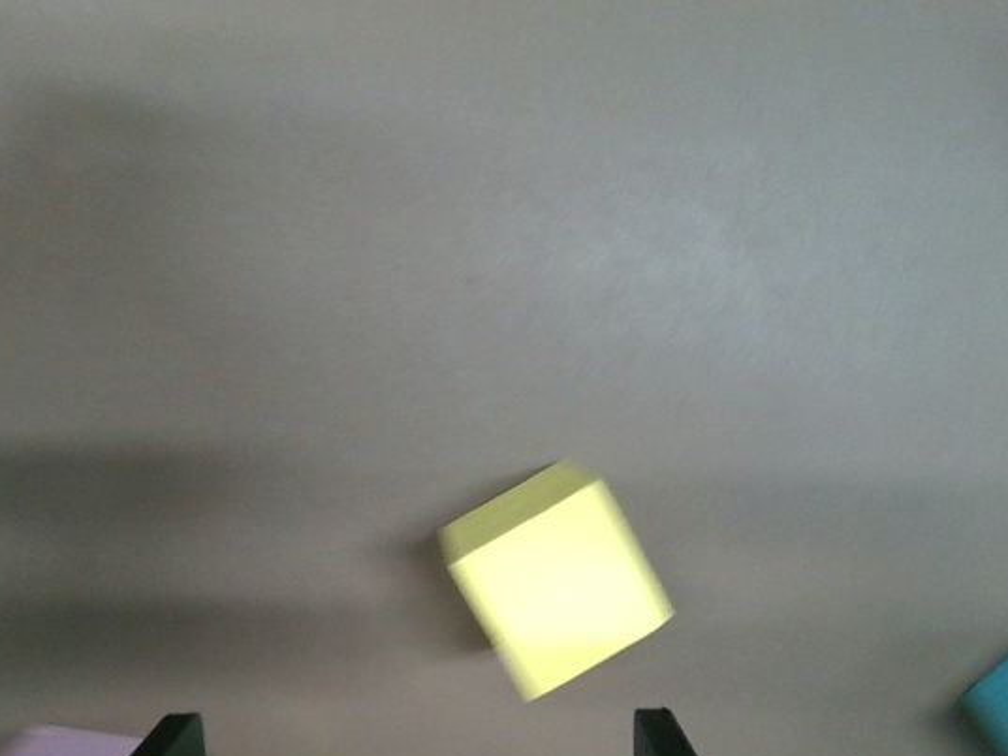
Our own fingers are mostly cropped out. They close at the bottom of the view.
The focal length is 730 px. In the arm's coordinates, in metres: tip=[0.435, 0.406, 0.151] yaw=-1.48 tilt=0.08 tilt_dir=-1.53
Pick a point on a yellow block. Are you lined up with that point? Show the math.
Yellow block: at (559, 580)
Going straight down, the gripper lands at: (413, 550)
Gap right in the image: about 0.051 m
Gap up in the image: about 0.001 m
Image right, in the arm's axes = (cos(yaw), sin(yaw)) = (cos(-1.48), sin(-1.48)) = (0.091, -0.996)
Image up, in the arm's axes = (-sin(yaw), cos(yaw)) = (0.996, 0.091)
Move = gap right * image right + gap up * image up = 0.051 * (0.091, -0.996) + 0.001 * (0.996, 0.091) = (0.006, -0.051) m
Target = tip + move = (0.435, 0.406) + (0.006, -0.051) = (0.441, 0.355) m
Length of the move = sqrt(0.006^2 + (-0.051)^2) = 0.051 m
Lined up (within 0.02 m)? 0.051 >= 0.02, so no
